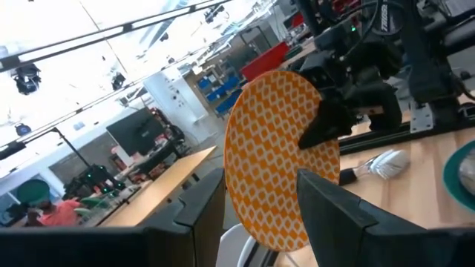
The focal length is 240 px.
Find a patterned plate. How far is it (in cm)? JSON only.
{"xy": [276, 107], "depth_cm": 29.0}
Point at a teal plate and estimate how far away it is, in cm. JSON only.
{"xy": [450, 165], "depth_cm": 45.7}
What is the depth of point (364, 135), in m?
0.754
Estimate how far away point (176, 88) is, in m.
5.412
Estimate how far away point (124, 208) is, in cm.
217.0
